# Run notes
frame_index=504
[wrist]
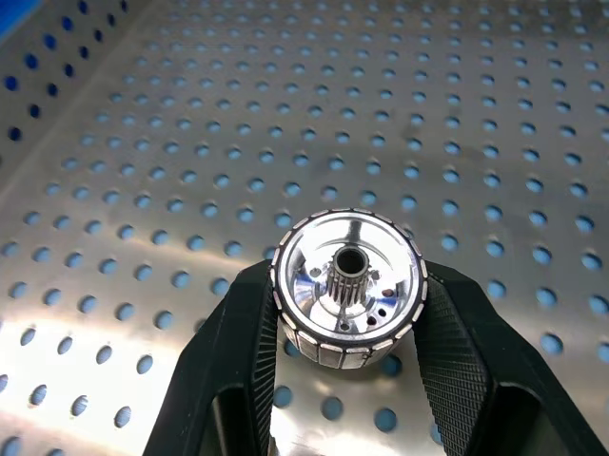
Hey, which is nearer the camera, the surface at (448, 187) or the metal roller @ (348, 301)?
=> metal roller @ (348, 301)
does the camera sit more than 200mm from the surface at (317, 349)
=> No
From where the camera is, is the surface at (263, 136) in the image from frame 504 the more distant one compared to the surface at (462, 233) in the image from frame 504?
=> Yes
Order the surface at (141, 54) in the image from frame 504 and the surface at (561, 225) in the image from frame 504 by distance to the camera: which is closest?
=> surface at (561, 225) in the image from frame 504
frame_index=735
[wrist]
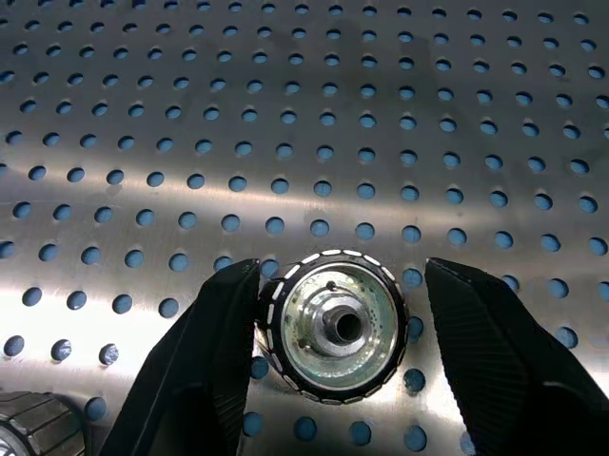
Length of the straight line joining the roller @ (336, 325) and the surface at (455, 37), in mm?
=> 166
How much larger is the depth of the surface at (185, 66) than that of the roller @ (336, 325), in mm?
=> 90
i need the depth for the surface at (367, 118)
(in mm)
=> 165
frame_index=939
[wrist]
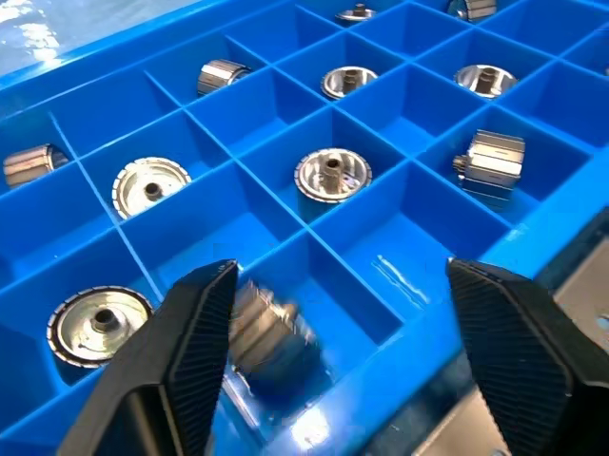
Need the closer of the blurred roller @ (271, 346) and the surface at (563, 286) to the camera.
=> blurred roller @ (271, 346)
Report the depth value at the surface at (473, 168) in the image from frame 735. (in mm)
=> 155
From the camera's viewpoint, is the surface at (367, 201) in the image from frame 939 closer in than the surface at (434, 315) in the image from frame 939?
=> No
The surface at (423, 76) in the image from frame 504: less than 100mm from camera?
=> No
